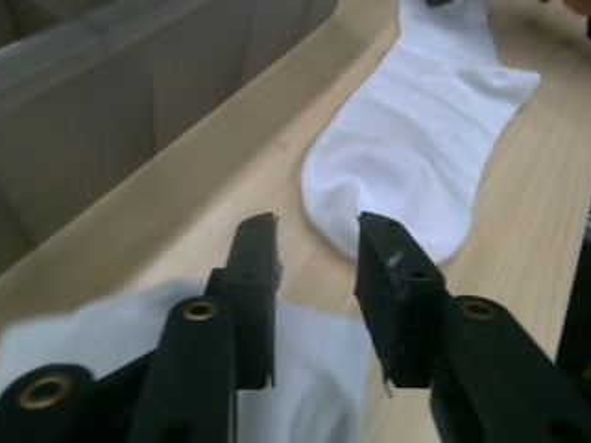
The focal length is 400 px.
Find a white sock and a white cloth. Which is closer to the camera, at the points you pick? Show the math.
White sock: at (398, 159), depth ≈ 20.7 cm
White cloth: at (307, 410), depth ≈ 13.8 cm
Depths: 13.8 < 20.7
Closer to the camera: white cloth
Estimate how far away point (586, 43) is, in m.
0.33
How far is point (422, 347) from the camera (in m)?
0.08
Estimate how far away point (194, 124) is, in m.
0.19
